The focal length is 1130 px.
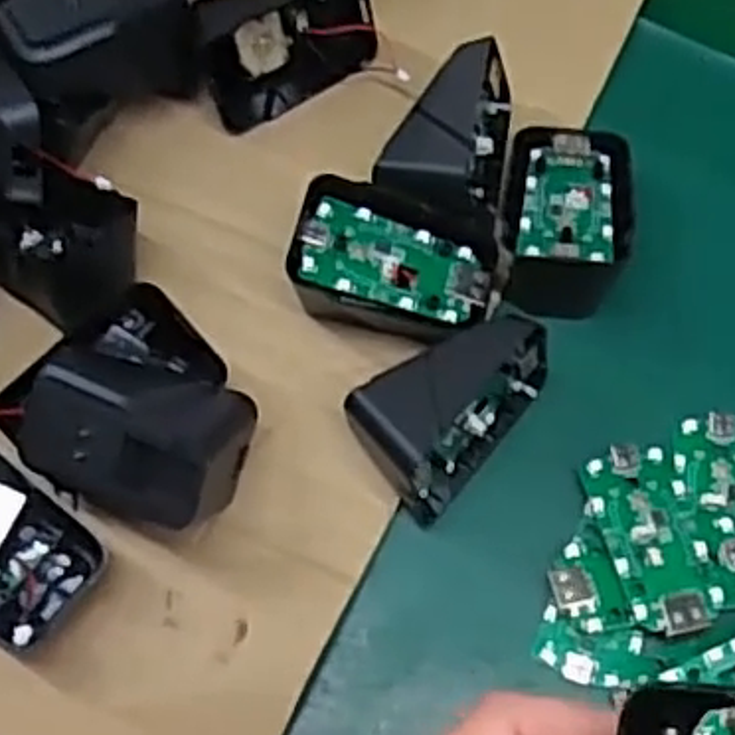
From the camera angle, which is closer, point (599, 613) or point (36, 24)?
point (599, 613)

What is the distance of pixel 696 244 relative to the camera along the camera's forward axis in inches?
16.08

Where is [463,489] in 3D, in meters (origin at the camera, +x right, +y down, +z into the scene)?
(0.032, 0.041, 0.378)

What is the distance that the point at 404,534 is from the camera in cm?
37.6

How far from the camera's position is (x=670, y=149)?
423 millimetres

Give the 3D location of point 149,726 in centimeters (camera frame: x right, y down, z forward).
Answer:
(-6.8, 11.1, 35.5)

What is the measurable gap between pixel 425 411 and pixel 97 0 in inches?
7.53

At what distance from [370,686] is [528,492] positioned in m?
0.081

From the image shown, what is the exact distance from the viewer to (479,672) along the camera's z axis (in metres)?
0.355

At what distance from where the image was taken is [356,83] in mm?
446

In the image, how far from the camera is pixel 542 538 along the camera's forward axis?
14.48 inches

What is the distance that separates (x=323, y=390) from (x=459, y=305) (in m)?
0.057

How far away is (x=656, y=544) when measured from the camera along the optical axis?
0.358 m

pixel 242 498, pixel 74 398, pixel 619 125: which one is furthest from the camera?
pixel 619 125

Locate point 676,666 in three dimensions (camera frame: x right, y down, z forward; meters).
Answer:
(0.095, 0.092, 0.344)

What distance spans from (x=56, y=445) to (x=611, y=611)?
0.589 ft

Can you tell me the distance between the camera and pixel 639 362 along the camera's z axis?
39.2 cm

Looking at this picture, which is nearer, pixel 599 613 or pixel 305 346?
pixel 599 613

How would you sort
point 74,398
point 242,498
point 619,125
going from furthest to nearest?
point 619,125
point 242,498
point 74,398

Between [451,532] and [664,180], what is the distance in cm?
15.7

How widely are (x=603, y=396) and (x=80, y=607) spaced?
0.612 ft

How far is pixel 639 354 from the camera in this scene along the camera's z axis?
0.394 meters

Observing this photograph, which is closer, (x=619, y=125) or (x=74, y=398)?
(x=74, y=398)
